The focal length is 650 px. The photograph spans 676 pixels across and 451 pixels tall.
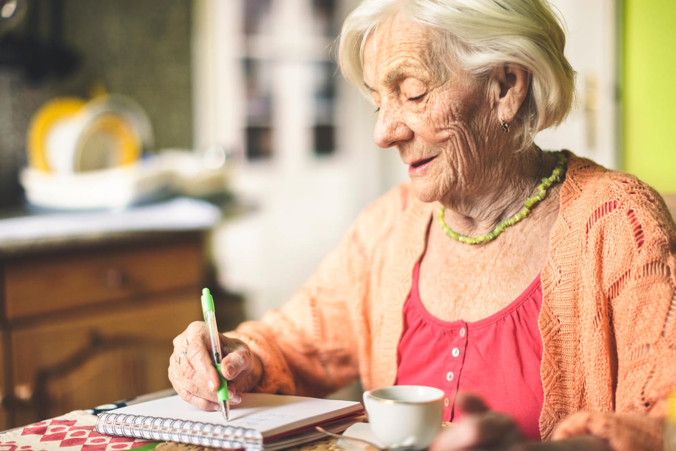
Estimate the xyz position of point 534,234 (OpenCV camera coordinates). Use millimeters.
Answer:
(337, 16, 1119)

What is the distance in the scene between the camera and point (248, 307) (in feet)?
9.07

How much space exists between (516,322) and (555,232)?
0.52 feet

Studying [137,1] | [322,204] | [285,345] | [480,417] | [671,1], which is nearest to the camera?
[480,417]

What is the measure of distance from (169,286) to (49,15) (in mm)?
1176

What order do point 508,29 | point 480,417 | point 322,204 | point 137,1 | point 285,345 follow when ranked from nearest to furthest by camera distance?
point 480,417
point 508,29
point 285,345
point 137,1
point 322,204

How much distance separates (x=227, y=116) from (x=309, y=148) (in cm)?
59

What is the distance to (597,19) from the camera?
2.50 meters

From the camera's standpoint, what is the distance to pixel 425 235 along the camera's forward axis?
127 centimetres

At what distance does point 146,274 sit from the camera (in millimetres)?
2166

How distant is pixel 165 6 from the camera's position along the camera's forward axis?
2.96 meters

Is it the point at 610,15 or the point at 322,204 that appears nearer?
the point at 610,15

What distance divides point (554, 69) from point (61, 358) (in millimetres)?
1607

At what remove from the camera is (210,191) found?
261 cm

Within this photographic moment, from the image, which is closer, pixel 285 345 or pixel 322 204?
pixel 285 345

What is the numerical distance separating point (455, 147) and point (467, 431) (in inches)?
24.1

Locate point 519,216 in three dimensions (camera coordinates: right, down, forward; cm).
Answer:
(32, -2, 114)

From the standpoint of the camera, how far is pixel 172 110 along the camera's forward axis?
2998 mm

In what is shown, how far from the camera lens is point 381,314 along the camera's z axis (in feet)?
4.16

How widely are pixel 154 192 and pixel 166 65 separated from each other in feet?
2.85

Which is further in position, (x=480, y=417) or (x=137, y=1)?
(x=137, y=1)

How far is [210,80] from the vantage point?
3.23 m

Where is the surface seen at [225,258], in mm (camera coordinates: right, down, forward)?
(-566, 165, 3277)
